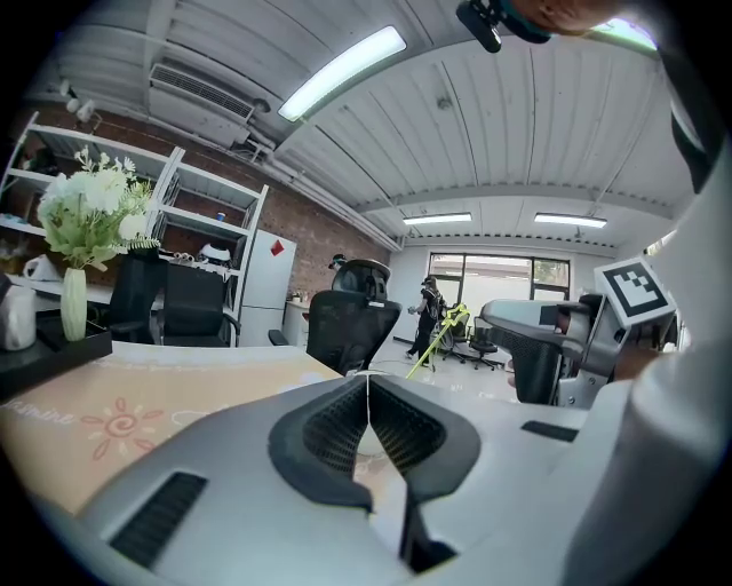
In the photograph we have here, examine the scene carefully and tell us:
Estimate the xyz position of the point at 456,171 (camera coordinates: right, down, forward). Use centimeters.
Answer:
(123.1, -163.3, 188.4)

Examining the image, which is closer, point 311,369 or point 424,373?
point 311,369

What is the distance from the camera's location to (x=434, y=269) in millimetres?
4488

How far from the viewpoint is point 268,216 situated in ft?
7.105

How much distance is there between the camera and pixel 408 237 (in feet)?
14.923

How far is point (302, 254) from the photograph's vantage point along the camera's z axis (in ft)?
8.845

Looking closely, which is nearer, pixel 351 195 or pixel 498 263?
pixel 351 195

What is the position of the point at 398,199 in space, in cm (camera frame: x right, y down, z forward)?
(58.5, -163.5, 280.5)

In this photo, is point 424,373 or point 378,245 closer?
point 424,373

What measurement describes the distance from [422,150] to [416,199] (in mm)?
934

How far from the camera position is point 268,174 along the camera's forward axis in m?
1.996

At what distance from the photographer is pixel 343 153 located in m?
1.967

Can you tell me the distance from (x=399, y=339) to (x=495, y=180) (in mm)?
4008

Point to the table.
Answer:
(127, 413)

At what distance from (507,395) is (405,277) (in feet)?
11.582

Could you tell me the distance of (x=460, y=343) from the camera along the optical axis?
3.445m

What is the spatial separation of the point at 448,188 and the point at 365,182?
52.51 inches

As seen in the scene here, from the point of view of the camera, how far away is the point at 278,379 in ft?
1.074
